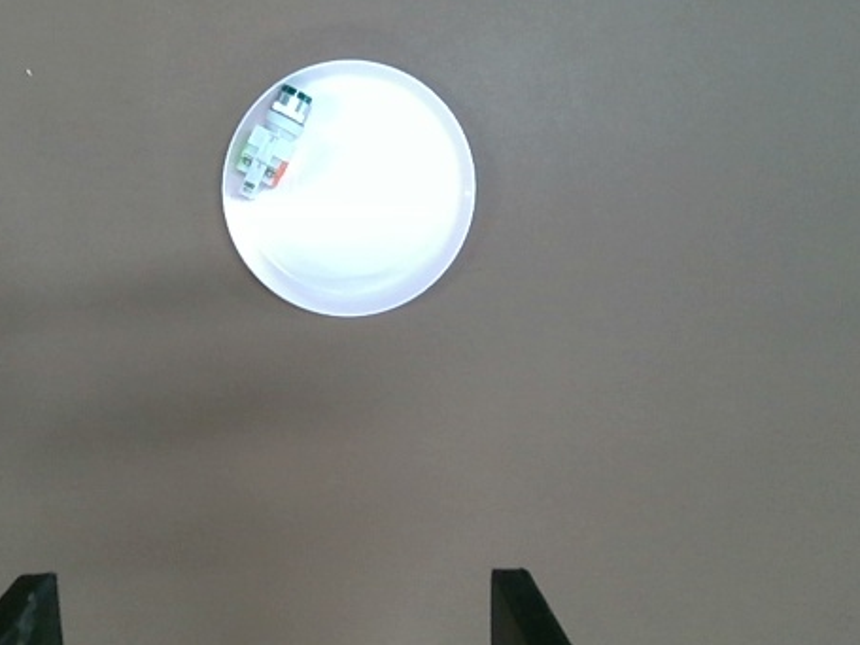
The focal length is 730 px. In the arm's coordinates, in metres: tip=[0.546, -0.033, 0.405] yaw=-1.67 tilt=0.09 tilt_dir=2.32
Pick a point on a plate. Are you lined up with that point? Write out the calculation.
Plate: at (363, 222)
Where the gripper would land: (334, 301)
Gap right in the image: about 0.022 m
Gap up in the image: about 0.059 m
Image right, in the arm's axes = (cos(yaw), sin(yaw)) = (cos(-1.67), sin(-1.67)) = (-0.099, -0.995)
Image up, in the arm's axes = (-sin(yaw), cos(yaw)) = (0.995, -0.099)
Move = gap right * image right + gap up * image up = 0.022 * (-0.099, -0.995) + 0.059 * (0.995, -0.099) = (0.057, -0.028) m
Goal = tip + move = (0.546, -0.033) + (0.057, -0.028) = (0.603, -0.061) m
Length of the move = sqrt(0.057^2 + (-0.028)^2) = 0.064 m
Lined up (within 0.02 m)? 0.064 >= 0.02, so no
